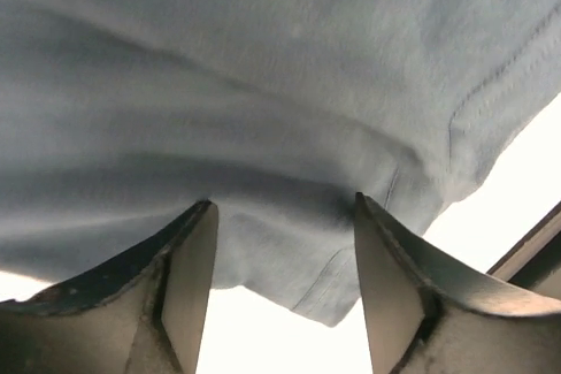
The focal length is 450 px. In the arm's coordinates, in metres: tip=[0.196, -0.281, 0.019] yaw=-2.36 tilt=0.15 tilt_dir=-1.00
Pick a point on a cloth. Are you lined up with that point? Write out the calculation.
Cloth: at (270, 43)
Going straight down, the gripper lands at: (282, 196)
Offset right in the picture ~ -0.001 m
Offset up in the picture ~ 0.057 m
Picture right, in the arm's axes = (cos(yaw), sin(yaw)) = (cos(-2.36), sin(-2.36)) = (-0.710, -0.704)
Picture up, in the arm's axes = (-sin(yaw), cos(yaw)) = (0.704, -0.710)
Move = offset right * picture right + offset up * picture up = -0.001 * (-0.710, -0.704) + 0.057 * (0.704, -0.710) = (0.041, -0.040) m
Target = tip + move = (0.196, -0.281) + (0.041, -0.040) = (0.237, -0.321) m
Length of the move = sqrt(0.041**2 + (-0.040)**2) = 0.057 m
Lined up (within 0.02 m)? 0.057 >= 0.02, so no
